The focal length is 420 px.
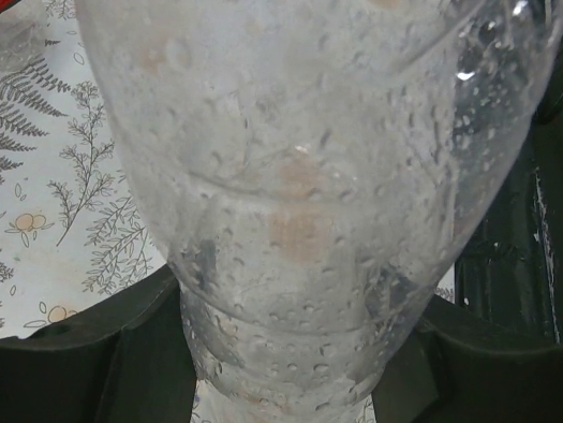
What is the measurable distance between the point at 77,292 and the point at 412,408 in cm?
20.6

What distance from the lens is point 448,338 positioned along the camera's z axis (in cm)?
7.1

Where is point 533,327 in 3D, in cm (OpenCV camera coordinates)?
(16.6, 7.7, 27.3)

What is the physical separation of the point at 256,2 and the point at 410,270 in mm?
48

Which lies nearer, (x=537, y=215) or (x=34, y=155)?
(x=34, y=155)

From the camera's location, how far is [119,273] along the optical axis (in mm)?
245

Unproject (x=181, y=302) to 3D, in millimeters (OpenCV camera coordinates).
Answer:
(-24, 21, 100)

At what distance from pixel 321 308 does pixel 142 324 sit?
0.034 metres

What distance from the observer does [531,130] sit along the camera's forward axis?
344 mm

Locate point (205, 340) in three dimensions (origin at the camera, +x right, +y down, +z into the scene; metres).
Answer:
(-0.017, 0.029, 0.094)

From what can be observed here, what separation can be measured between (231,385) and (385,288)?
4.9cm

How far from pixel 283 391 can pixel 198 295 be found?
30mm

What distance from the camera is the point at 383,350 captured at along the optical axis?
88 mm

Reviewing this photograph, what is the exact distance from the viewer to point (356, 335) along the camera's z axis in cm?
8.0

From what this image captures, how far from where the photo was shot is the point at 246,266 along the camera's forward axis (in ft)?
0.227

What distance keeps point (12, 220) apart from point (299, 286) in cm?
24.0

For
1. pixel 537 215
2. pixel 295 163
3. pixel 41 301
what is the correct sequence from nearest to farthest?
pixel 295 163 < pixel 41 301 < pixel 537 215

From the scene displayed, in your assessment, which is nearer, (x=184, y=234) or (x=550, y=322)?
(x=184, y=234)

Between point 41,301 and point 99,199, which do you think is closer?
point 41,301

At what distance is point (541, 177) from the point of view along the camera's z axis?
0.324 meters

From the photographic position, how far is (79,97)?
0.950ft

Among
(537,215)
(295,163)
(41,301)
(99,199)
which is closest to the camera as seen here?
(295,163)

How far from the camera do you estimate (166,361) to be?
95 millimetres
